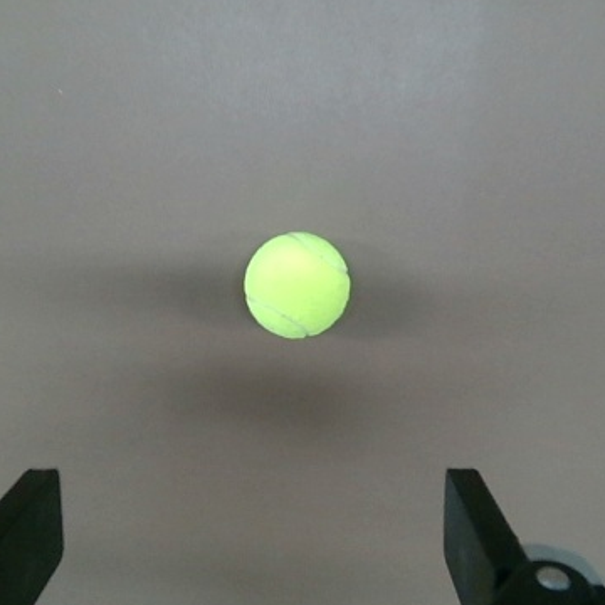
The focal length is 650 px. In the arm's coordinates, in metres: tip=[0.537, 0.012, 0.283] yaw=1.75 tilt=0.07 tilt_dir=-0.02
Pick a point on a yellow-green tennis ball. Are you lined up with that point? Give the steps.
Yellow-green tennis ball: at (296, 276)
Spot straight below the gripper: (284, 276)
Offset right in the image ~ 0.007 m
Offset up in the image ~ 0.000 m
Image right, in the arm's axes = (cos(yaw), sin(yaw)) = (cos(1.75), sin(1.75)) = (-0.178, 0.984)
Image up, in the arm's axes = (-sin(yaw), cos(yaw)) = (-0.984, -0.178)
Move = offset right * image right + offset up * image up = 0.007 * (-0.178, 0.984) + 0.000 * (-0.984, -0.178) = (-0.001, 0.007) m
Goal = tip + move = (0.537, 0.012) + (-0.001, 0.007) = (0.536, 0.019) m
Distance to move = sqrt((-0.001)**2 + 0.007**2) = 0.007 m
Lined up (within 0.02 m)? 0.007 < 0.02, so yes
